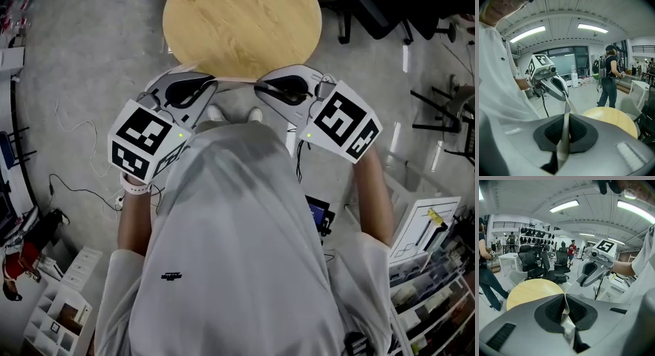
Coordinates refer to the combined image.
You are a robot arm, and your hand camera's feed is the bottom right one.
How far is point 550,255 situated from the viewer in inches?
127.84

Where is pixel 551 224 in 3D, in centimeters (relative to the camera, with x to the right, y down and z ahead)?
(-107.6, -302.2, 288.8)

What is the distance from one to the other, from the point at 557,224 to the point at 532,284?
410.7cm

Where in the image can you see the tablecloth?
[568,327]

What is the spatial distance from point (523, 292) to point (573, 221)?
3.880 metres

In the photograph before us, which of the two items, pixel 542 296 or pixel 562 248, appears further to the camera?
pixel 562 248

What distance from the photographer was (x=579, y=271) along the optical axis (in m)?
0.174

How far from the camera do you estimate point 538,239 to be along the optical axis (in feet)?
7.056

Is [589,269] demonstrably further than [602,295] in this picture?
No

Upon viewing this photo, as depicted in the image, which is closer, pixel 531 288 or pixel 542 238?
pixel 531 288

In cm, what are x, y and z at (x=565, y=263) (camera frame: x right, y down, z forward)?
(-7.6, -17.2, 206.9)

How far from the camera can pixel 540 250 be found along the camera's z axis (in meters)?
2.310

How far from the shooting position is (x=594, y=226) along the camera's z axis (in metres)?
2.602

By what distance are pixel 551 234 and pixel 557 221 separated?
1358 mm

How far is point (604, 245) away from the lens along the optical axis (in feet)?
0.540

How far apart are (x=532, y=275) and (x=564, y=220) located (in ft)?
12.080

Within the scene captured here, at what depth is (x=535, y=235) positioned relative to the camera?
206.9 cm

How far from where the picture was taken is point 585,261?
7.70 inches
